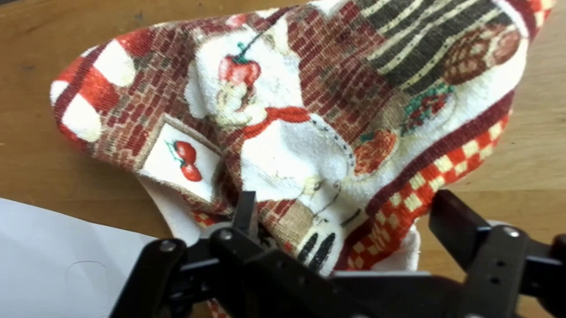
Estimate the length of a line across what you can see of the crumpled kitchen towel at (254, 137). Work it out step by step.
True size ≈ 24.2 cm
Opposite edges: (70, 137), (499, 137)
Size in pixels = 499 - 70 = 429 px
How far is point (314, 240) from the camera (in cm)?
19.6
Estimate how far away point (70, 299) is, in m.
0.335
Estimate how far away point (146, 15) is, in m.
0.257
